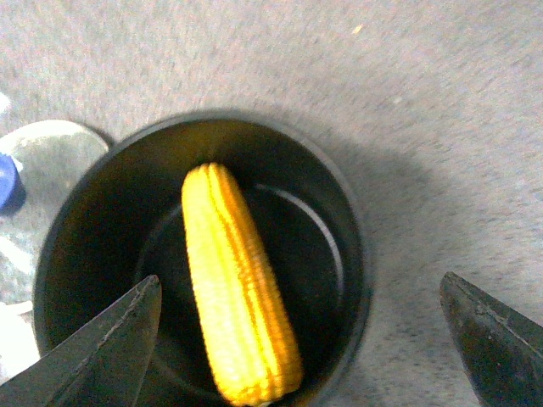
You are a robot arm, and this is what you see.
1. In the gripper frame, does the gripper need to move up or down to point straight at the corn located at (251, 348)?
down
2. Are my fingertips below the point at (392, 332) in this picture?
no
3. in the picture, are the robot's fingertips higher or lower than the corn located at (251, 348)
higher
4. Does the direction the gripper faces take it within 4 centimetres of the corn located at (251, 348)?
no
